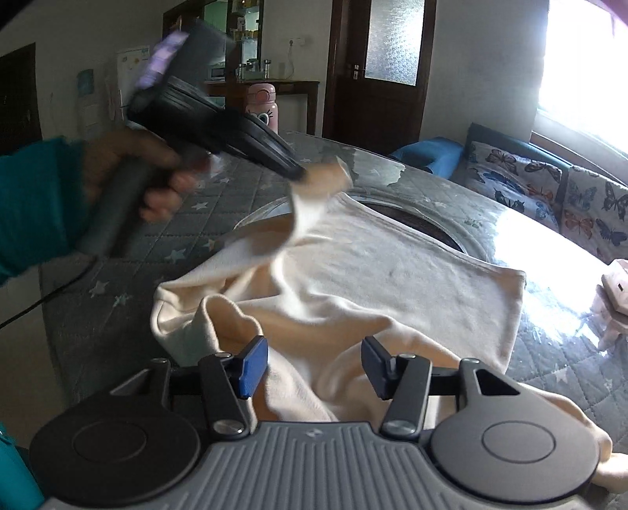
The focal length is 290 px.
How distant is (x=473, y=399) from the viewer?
62 mm

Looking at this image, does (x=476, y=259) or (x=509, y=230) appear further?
(x=509, y=230)

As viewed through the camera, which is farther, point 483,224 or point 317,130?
point 317,130

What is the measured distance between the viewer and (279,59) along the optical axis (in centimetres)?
216.0

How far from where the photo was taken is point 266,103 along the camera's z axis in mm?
612

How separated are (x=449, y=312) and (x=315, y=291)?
0.126 metres

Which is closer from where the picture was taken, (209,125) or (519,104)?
(209,125)

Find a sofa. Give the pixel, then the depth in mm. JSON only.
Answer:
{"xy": [550, 188], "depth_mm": 1214}

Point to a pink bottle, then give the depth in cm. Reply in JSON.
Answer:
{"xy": [262, 104], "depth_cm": 61.0}

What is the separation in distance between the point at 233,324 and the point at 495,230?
41.4cm

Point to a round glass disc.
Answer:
(424, 228)

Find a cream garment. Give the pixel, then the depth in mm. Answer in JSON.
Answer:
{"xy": [393, 283], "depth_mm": 280}

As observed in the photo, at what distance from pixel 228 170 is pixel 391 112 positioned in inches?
78.86

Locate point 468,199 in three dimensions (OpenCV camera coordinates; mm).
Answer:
(291, -137, 483)

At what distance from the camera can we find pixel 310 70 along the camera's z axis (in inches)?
81.44

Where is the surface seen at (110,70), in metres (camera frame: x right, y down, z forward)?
(-2.688, -2.657, 2.421)

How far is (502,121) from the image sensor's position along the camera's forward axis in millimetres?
1401

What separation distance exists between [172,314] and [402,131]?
90.07 inches

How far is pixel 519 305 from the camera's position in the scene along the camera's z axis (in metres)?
0.245

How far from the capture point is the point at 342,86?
2.141m

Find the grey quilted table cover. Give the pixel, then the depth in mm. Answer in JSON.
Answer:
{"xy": [118, 314], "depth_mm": 221}

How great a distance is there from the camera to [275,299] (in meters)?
0.215
